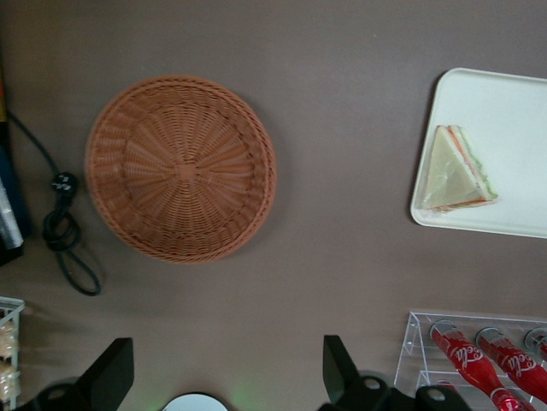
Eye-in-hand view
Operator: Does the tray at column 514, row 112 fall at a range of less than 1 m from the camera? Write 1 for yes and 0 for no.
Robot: 1
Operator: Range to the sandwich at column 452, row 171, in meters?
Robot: 0.567 m
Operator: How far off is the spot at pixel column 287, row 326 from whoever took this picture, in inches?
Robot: 25.3 in
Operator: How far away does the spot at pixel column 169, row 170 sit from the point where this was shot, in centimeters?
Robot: 55.2 cm
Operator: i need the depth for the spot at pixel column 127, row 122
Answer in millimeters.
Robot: 519 mm
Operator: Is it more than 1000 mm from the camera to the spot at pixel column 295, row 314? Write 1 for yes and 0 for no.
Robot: 0
